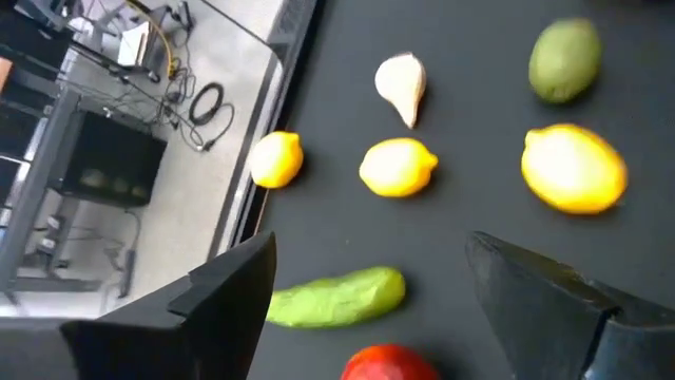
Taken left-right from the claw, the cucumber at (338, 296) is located 13 mm left.
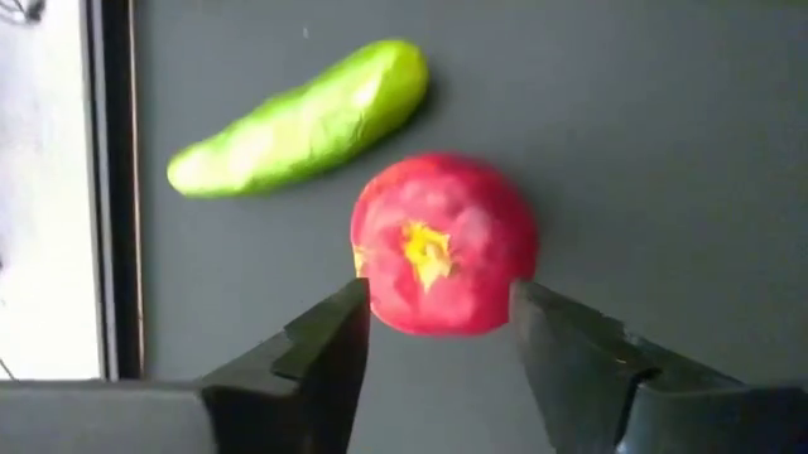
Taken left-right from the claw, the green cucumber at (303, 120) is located 60 mm left.
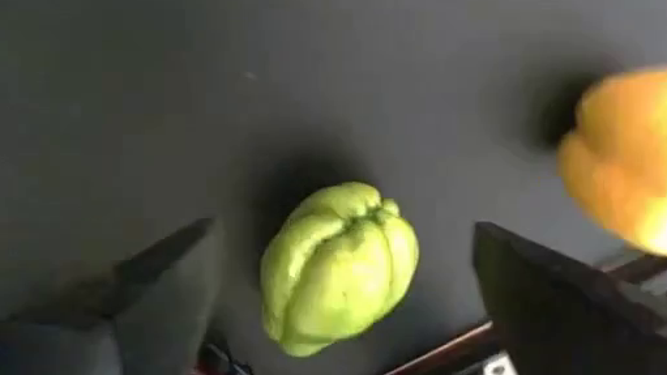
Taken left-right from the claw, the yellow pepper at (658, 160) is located 126 mm right.
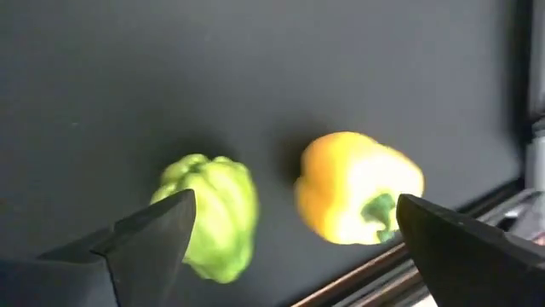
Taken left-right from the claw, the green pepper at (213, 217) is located 46 mm left.
